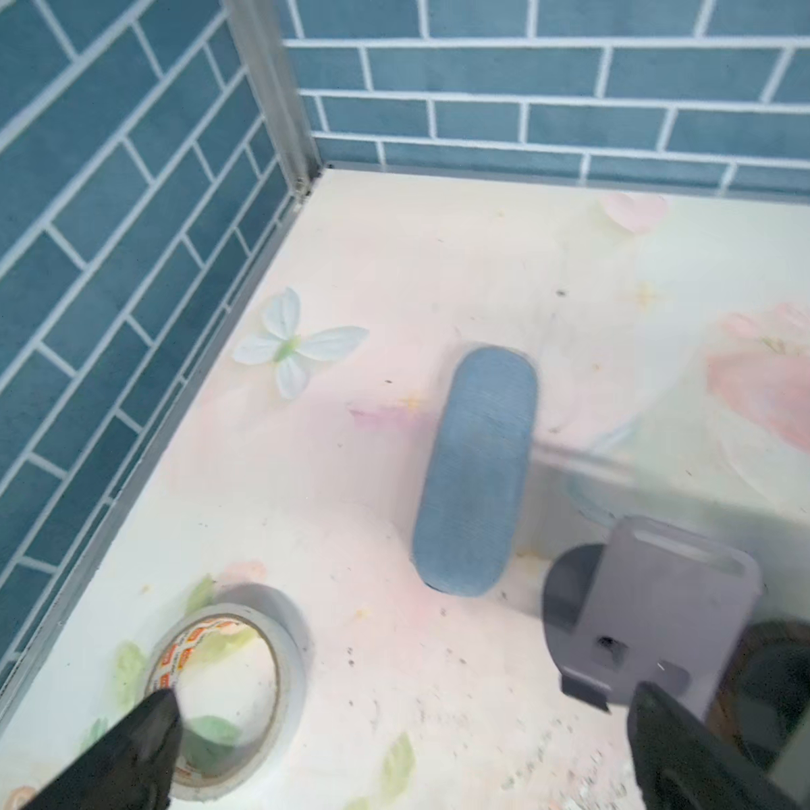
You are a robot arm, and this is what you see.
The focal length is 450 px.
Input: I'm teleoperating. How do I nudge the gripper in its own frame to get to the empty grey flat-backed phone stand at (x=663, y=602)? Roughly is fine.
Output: 4 inches to the right / 2 inches down / 3 inches forward
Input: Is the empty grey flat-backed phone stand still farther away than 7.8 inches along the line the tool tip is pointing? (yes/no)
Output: no
